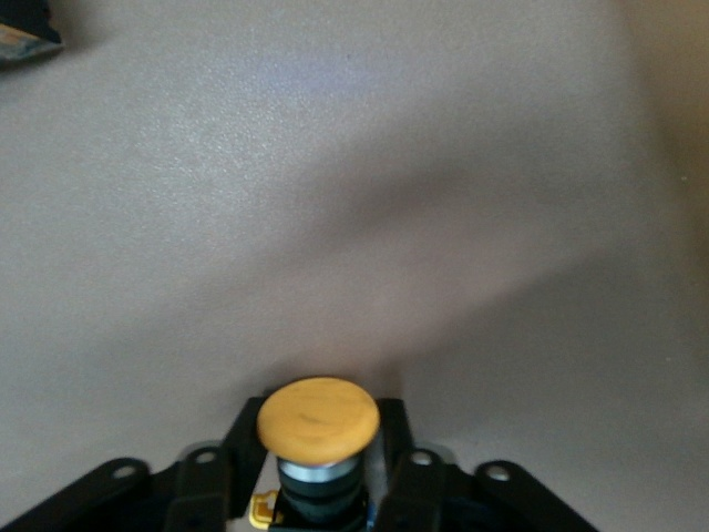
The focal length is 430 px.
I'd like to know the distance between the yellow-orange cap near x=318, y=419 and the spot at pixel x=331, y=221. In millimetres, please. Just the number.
63
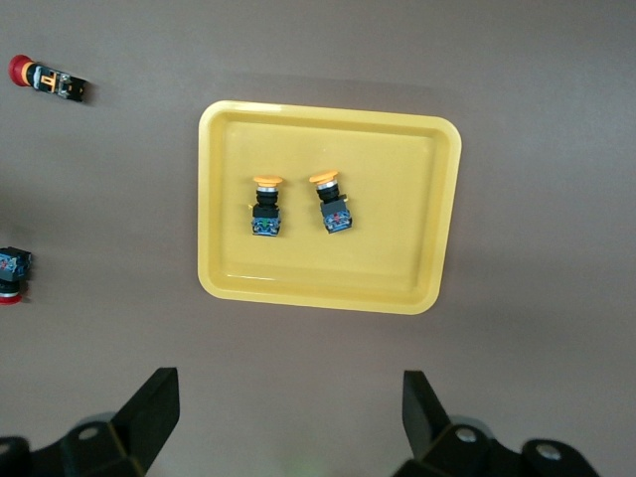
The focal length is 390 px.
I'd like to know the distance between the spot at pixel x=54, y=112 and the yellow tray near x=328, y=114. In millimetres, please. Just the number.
372
